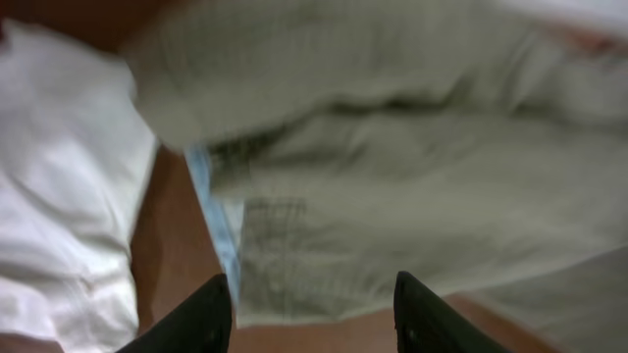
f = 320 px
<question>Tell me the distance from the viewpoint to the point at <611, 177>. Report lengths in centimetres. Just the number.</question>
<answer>30.9</answer>
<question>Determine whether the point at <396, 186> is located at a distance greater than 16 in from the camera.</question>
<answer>no</answer>
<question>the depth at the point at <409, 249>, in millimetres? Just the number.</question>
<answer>299</answer>
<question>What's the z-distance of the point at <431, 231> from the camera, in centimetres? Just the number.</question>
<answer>30.1</answer>
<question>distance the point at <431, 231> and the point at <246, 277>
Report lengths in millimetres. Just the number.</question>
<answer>176</answer>
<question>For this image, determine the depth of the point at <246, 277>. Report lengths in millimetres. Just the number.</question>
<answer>283</answer>
